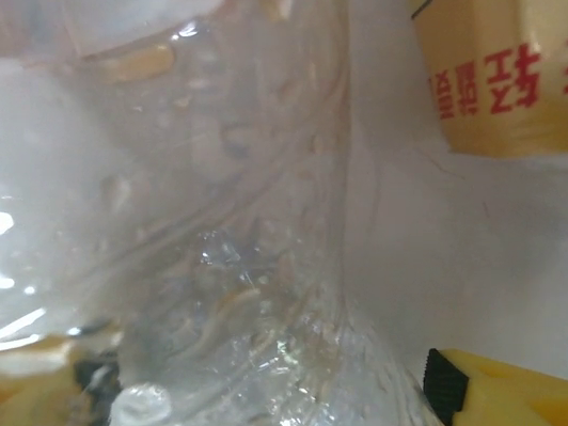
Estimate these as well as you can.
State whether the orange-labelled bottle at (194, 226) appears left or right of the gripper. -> left
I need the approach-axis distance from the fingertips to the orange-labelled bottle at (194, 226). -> 7 mm
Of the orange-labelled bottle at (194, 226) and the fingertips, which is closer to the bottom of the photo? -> the fingertips
